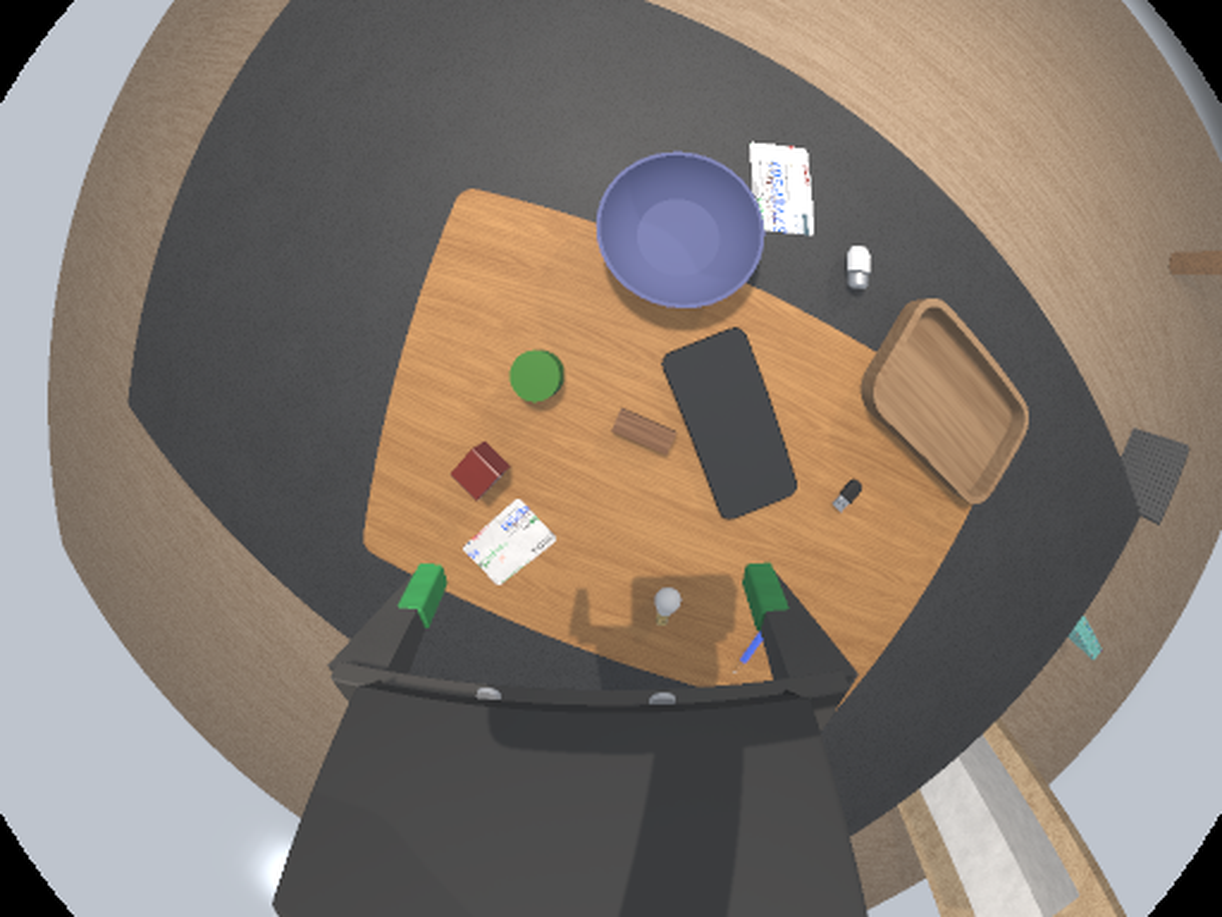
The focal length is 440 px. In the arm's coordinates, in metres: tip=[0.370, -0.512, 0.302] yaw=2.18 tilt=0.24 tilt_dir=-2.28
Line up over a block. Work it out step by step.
Block: at (643, 431)
Where the gripper would land: (628, 428)
Gap right in the picture ≈ 0.012 m
Gap up in the picture ≈ -0.002 m
Picture right, in the arm's axes = (cos(yaw), sin(yaw)) = (cos(2.18), sin(2.18)) = (-0.572, 0.820)
Picture up, in the arm's axes = (-sin(yaw), cos(yaw)) = (-0.820, -0.572)
Move = gap right × picture right + gap up × picture up = 0.012 × (-0.572, 0.820) + (-0.002) × (-0.820, -0.572) = (-0.005, 0.011) m
New position = tip + move = (0.370, -0.512) + (-0.005, 0.011) = (0.365, -0.501) m
Length of the move = √((-0.005)² + 0.011²) = 0.012 m
Lined up before the move (within 0.02 m)? 0.012 < 0.02, so yes
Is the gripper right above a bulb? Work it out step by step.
Bulb: at (667, 605)
Where the gripper would land: (628, 428)
Gap right in the picture ≈ 0.034 m
Gap up in the picture ≈ -0.161 m
Picture right, in the arm's axes = (cos(yaw), sin(yaw)) = (cos(2.18), sin(2.18)) = (-0.572, 0.820)
Picture up, in the arm's axes = (-sin(yaw), cos(yaw)) = (-0.820, -0.572)
Move = gap right × picture right + gap up × picture up = 0.034 × (-0.572, 0.820) + (-0.161) × (-0.820, -0.572) = (0.113, 0.120) m
New position = tip + move = (0.370, -0.512) + (0.113, 0.120) = (0.483, -0.392) m
Length of the move = √(0.113² + 0.120²) = 0.165 m
Lined up (within 0.02 m)? 0.165 ≥ 0.02, so no
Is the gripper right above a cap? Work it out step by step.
Cap: at (538, 376)
Where the gripper would land: (628, 428)
Gap right in the picture ≈ -0.071 m
Gap up in the picture ≈ 0.046 m
Picture right, in the arm's axes = (cos(yaw), sin(yaw)) = (cos(2.18), sin(2.18)) = (-0.572, 0.820)
Picture up, in the arm's axes = (-sin(yaw), cos(yaw)) = (-0.820, -0.572)
Move = gap right × picture right + gap up × picture up = -0.071 × (-0.572, 0.820) + 0.046 × (-0.820, -0.572) = (0.003, -0.085) m
New position = tip + move = (0.370, -0.512) + (0.003, -0.085) = (0.373, -0.597) m
Length of the move = √(0.003² + (-0.085)²) = 0.085 m
Lined up (within 0.02 m)? 0.085 ≥ 0.02, so no
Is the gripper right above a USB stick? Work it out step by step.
USB stick: at (848, 495)
Where the gripper would land: (628, 428)
Gap right in the picture ≈ 0.201 m
Gap up in the picture ≈ -0.061 m
Picture right, in the arm's axes = (cos(yaw), sin(yaw)) = (cos(2.18), sin(2.18)) = (-0.572, 0.820)
Picture up, in the arm's axes = (-sin(yaw), cos(yaw)) = (-0.820, -0.572)
Move = gap right × picture right + gap up × picture up = 0.201 × (-0.572, 0.820) + (-0.061) × (-0.820, -0.572) = (-0.065, 0.200) m
New position = tip + move = (0.370, -0.512) + (-0.065, 0.200) = (0.305, -0.312) m
Length of the move = √((-0.065)² + 0.200²) = 0.210 m
Lined up (within 0.02 m)? 0.210 ≥ 0.02, so no
